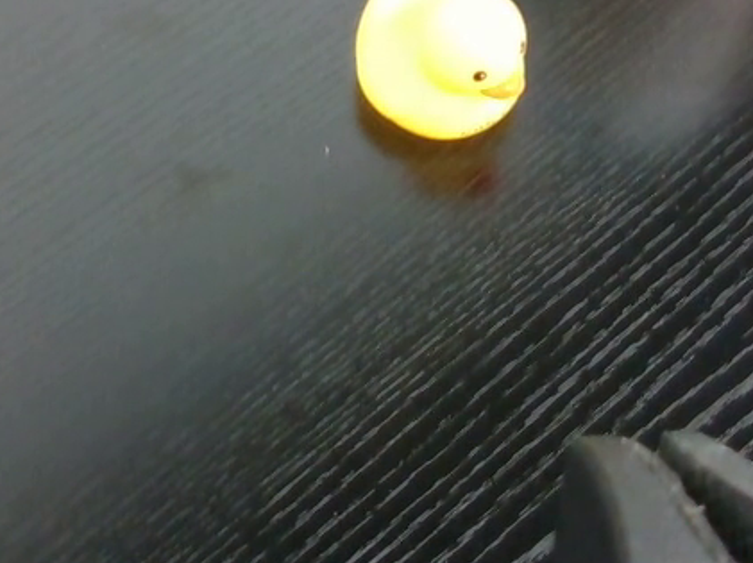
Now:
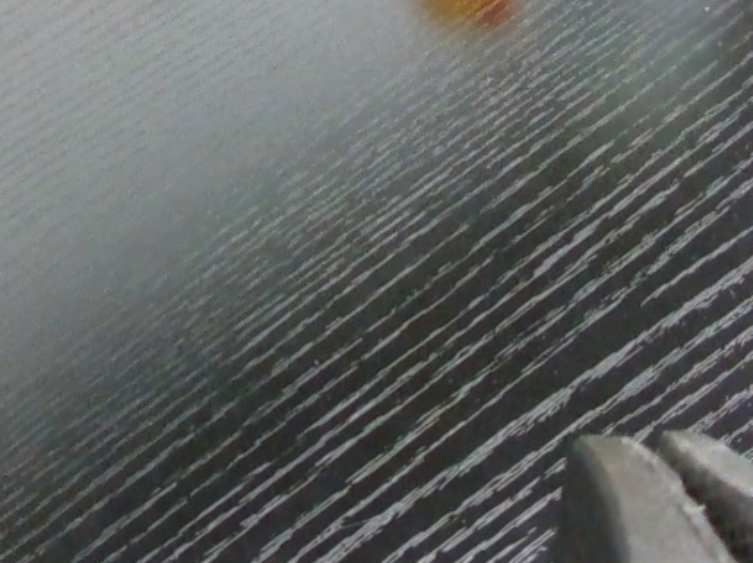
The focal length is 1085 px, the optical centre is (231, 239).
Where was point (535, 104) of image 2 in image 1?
[515, 269]
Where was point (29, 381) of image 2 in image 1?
[80, 543]
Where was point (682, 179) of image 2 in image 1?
[651, 331]
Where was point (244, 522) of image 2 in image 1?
out of view
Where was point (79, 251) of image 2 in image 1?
[119, 421]
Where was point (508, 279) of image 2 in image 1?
[502, 430]
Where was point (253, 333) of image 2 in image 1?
[276, 489]
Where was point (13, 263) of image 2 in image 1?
[62, 435]
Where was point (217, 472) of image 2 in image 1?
out of view
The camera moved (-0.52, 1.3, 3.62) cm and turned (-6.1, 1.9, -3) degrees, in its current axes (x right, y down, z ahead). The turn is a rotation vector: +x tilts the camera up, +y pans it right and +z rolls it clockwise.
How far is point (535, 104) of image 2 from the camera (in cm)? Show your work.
Same point in image 1: (515, 269)
Lens distortion: small
Corrected for the turn = (515, 269) rotated by (6.1, -1.9, 3) degrees = (478, 167)
Disparity in y = 167 − 104 = 63 px
Pixels from centre = 167 − 239 = -72 px
Depth = (focal length × move down − pixels from centre × move ahead) / disparity = (1085 × 1.3 − (-72) × 3.62) / 63 = (1410.5 − (-260.64)) / 63 = 1671.14 / 63 = 26.5 cm
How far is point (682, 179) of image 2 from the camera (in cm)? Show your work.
Same point in image 1: (651, 331)
Lens distortion: small
Corrected for the turn = (651, 331) rotated by (6.1, -1.9, 3) degrees = (606, 235)
Disparity in x = 606 − 682 = -76 px
Pixels from centre = 606 − 231 = 375 px
Depth = (focal length × move right − pixels from centre × move ahead) / disparity = (1085 × (-0.52) − 375 × 3.62) / (-76) = (-564.2 − 1357.5) / (-76) = -1921.7 / (-76) = 25.3 cm
